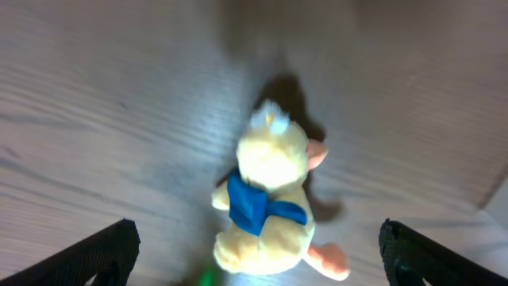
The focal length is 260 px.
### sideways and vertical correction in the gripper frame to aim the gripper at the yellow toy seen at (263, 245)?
0.005 m to the right, then 0.046 m down.

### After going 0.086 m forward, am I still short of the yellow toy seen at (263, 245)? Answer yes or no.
No.

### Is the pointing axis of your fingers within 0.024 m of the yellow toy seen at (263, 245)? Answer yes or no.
No.

